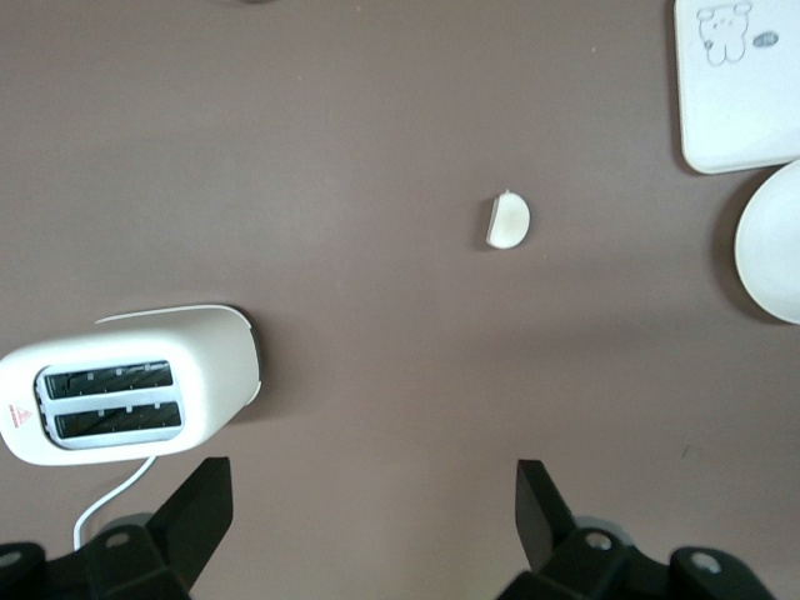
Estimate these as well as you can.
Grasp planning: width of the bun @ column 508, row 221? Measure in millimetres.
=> approximately 45 millimetres
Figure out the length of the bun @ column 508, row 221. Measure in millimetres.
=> approximately 64 millimetres
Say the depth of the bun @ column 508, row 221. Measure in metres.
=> approximately 0.562 metres
